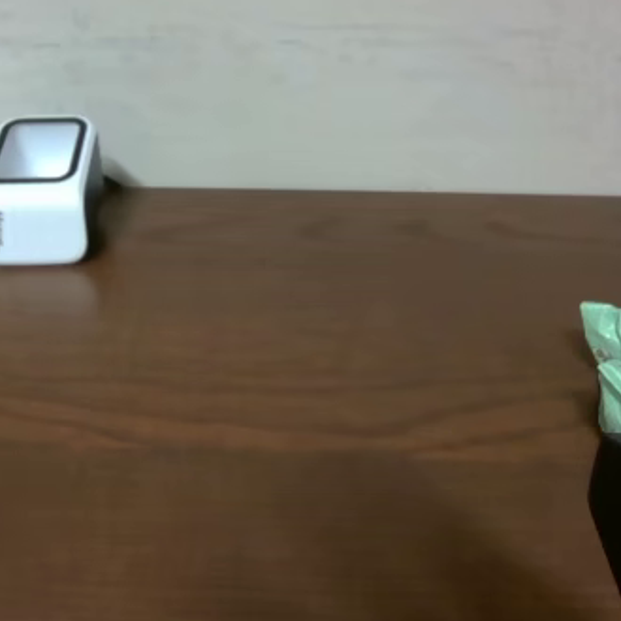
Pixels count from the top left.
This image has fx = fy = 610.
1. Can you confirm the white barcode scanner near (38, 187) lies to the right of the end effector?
No.
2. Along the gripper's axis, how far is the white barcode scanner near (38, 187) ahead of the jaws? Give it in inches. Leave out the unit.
14.5
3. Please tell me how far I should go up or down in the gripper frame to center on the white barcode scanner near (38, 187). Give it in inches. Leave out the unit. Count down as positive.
2.1
